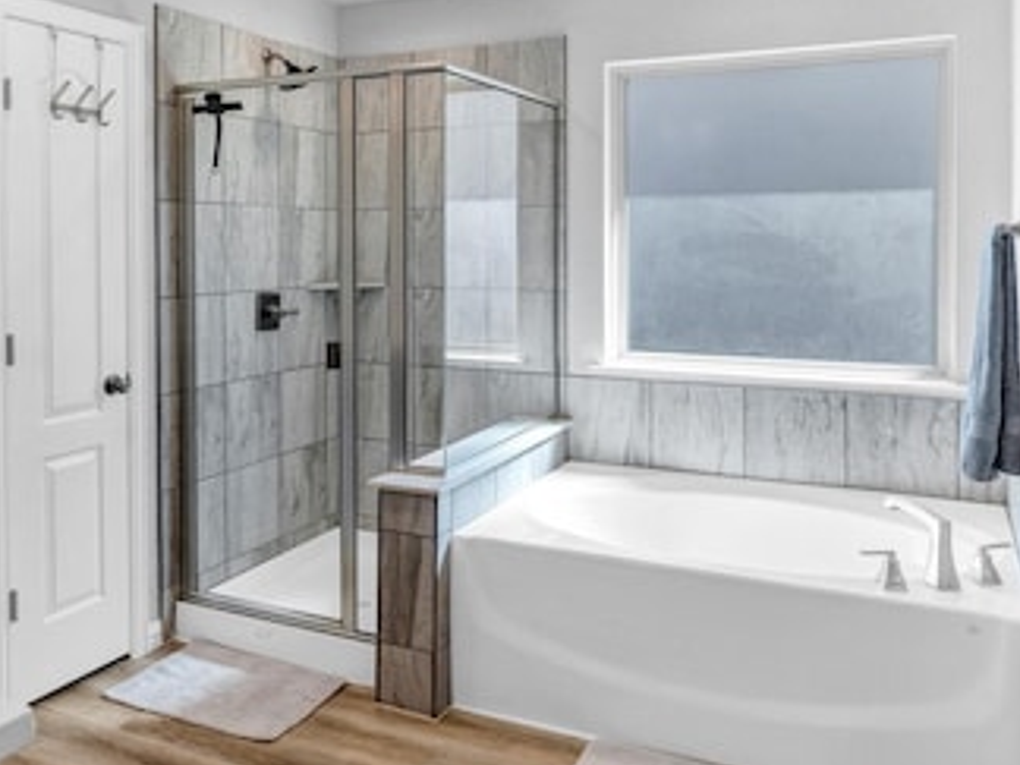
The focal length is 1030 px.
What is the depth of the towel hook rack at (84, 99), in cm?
303.1
